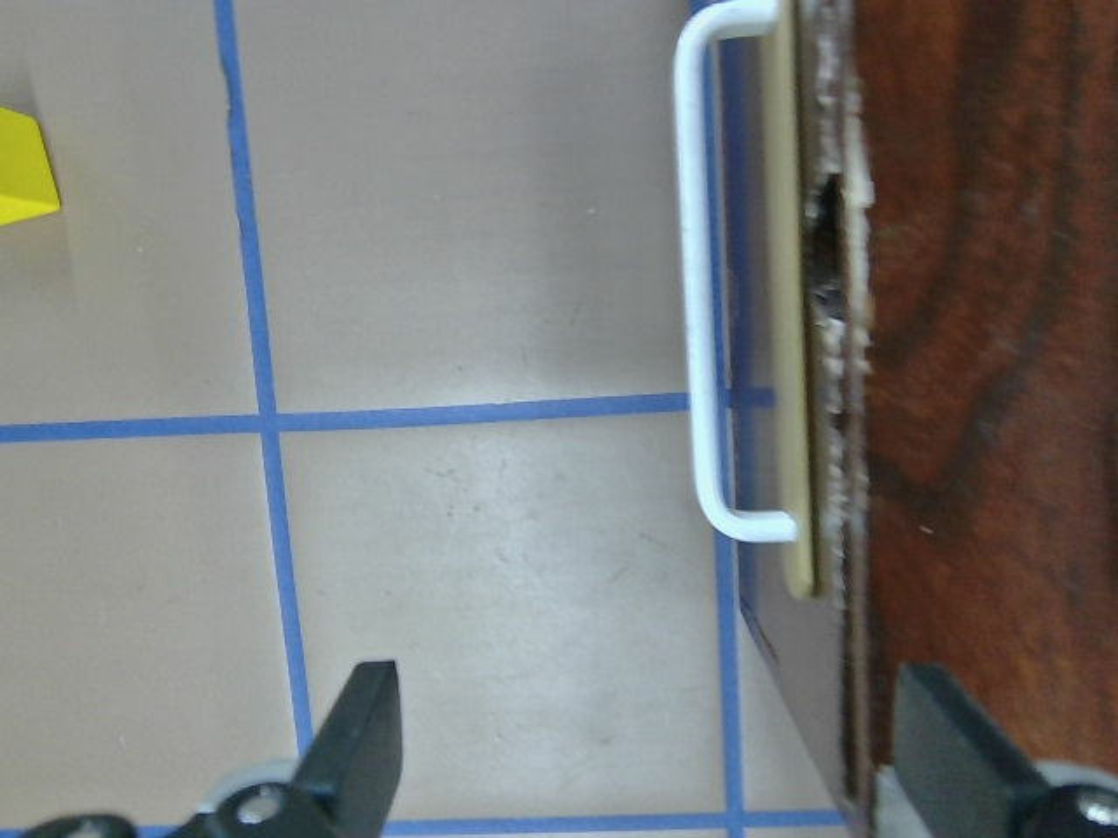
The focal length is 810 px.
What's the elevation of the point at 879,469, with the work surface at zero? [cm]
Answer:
21.0
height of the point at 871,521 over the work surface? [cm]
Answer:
21.0
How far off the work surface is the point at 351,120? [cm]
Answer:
0.0
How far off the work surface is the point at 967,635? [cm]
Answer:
20.9
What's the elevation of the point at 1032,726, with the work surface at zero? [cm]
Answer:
20.9
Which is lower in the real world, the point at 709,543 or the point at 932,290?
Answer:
point at 709,543
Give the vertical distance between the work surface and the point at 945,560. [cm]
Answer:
20.9
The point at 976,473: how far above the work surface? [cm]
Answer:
20.9
